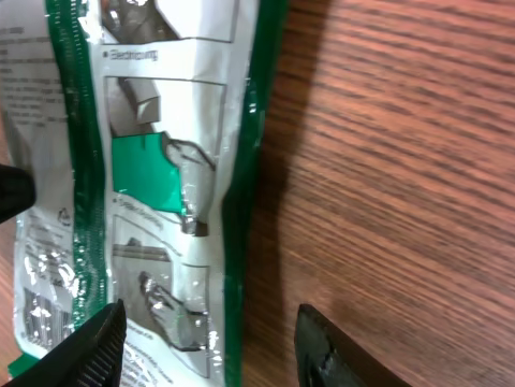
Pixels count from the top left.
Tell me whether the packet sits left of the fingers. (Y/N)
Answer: Y
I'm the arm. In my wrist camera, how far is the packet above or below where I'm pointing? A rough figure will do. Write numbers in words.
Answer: up by six centimetres
